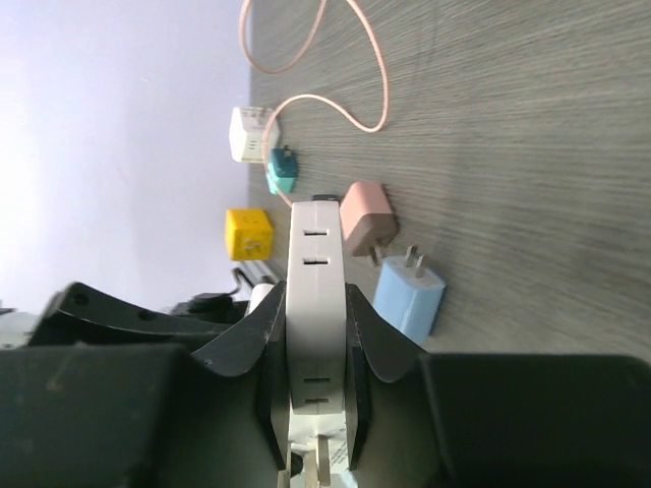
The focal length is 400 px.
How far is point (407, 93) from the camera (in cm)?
27.4
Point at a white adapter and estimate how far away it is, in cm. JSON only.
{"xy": [249, 121], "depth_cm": 53.7}
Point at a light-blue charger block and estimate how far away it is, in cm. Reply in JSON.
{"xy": [408, 294], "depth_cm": 24.1}
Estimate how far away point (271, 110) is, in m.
0.56
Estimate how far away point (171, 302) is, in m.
0.78
